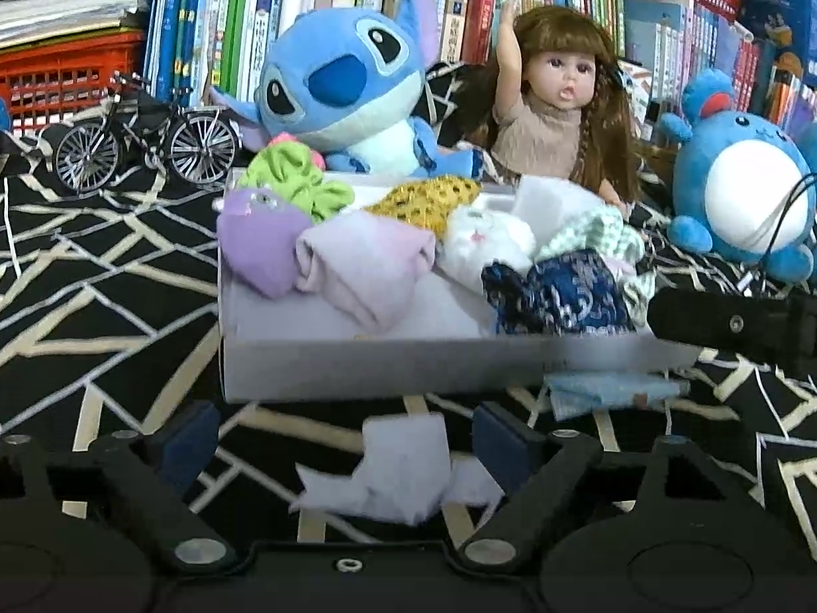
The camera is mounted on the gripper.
Operator: Is the purple plush less than 1 inch in width? (yes/no)
Robot: No.
Operator: camera fixed. does the purple plush move left or right to get centred horizontally?
Robot: Right.
Operator: If the purple plush were picked up and set down at the crumpled white cloth located at column 398, row 484, which way would it have moved across the image: left or right?
Robot: Right.
